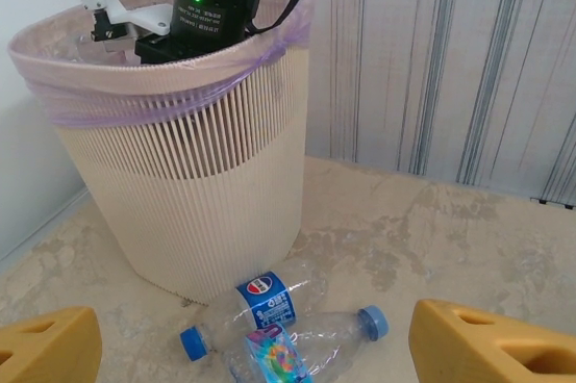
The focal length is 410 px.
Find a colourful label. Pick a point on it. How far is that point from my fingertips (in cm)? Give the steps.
Where the fingertips would meet: pixel (251, 320), depth ≈ 9.4 cm
Colourful label: pixel (285, 373), depth ≈ 34.9 cm
Forward = object depth - fingertip depth = 34.9 - 9.4 = 25.5 cm
Right of the fingertips ≈ 3.2 cm
Down from the fingertips ≈ 14.0 cm
Straight-line distance = √(forward² + right² + down²) = √(25.5² + 3.2² + 14.0²) = 29.3 cm
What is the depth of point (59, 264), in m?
0.55
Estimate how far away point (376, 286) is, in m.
0.47
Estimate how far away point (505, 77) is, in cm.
53.8
